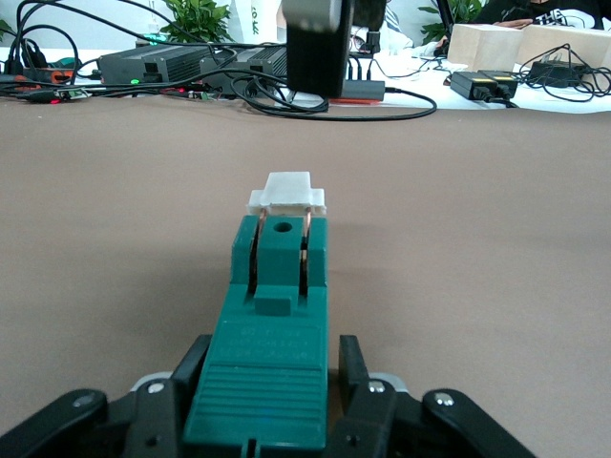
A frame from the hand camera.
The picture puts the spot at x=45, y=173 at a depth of 33.8 centimetres.
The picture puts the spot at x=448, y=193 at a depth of 31.1 centimetres.
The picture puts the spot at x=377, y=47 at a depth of 107.3 centimetres.
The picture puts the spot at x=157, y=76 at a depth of 61.4 centimetres.
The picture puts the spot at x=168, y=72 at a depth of 61.2 centimetres.
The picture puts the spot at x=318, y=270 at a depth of 16.0 centimetres.
